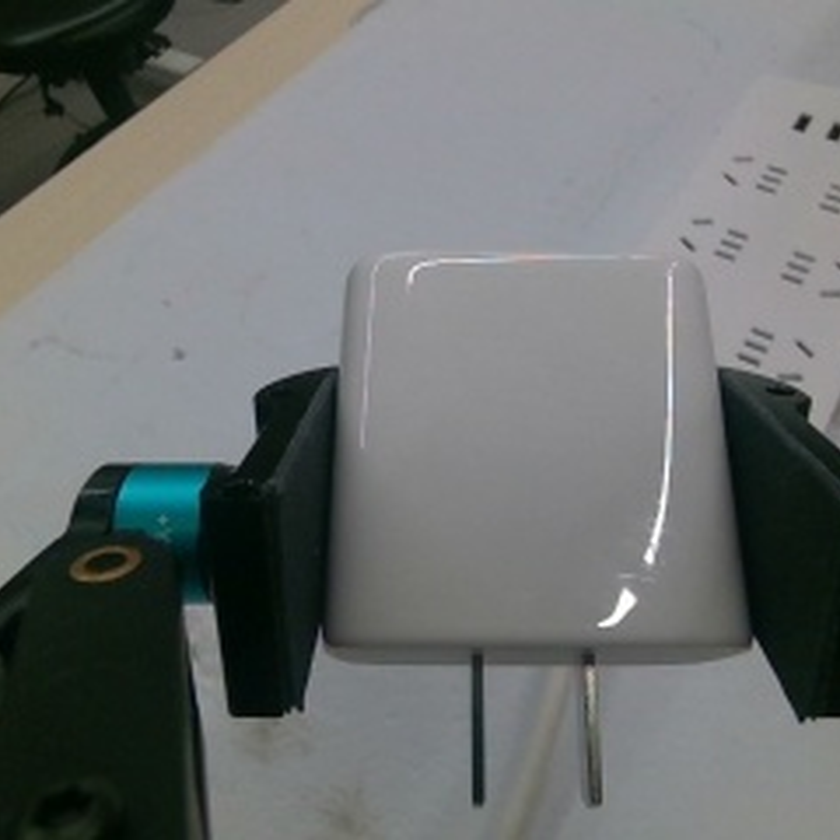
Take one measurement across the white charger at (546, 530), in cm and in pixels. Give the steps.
Actual size ≈ 5.0 cm
Edges: (334, 530), (733, 530)
Size in pixels = 733 - 334 = 399 px
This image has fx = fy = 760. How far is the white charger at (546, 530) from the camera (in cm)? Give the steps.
Distance = focal length · actual size / size in pixels = 760 · 5.0 / 399 = 9.5 cm
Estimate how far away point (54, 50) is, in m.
1.046
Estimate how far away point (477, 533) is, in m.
0.094
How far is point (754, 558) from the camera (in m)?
0.091
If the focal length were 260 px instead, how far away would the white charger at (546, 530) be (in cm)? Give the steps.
Distance = focal length · actual size / size in pixels = 260 · 5.0 / 399 = 3.3 cm
